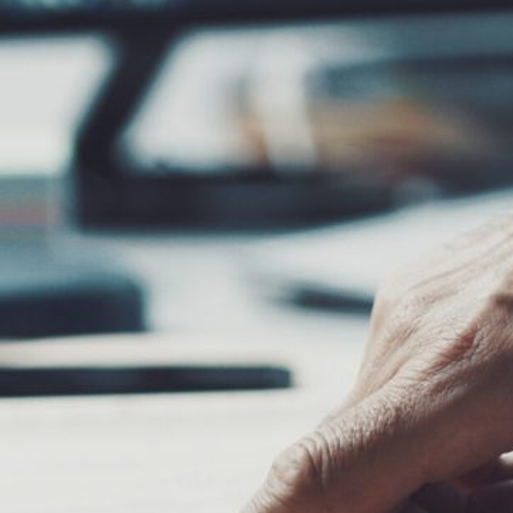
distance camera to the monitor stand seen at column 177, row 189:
130 cm
